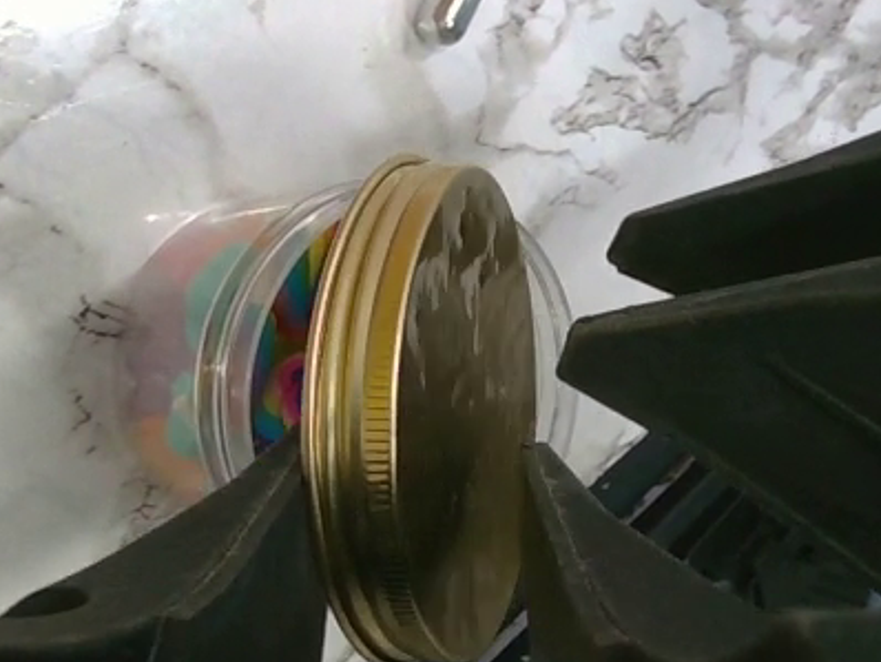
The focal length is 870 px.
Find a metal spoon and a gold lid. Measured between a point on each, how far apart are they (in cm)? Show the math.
Metal spoon: pixel (443, 18), depth: about 22.2 cm
Gold lid: pixel (419, 384), depth: about 13.0 cm
Offset in the image plane: about 9.1 cm
Depth offset = 22.2 - 13.0 = 9.2 cm
Distance = sqrt(offset in the image plane^2 + depth offset^2) = sqrt(9.1^2 + 9.2^2) = 12.9 cm
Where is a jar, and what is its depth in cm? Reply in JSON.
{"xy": [222, 300], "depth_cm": 15.5}
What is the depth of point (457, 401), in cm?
14.3
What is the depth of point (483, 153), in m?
0.251
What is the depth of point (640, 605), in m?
0.079
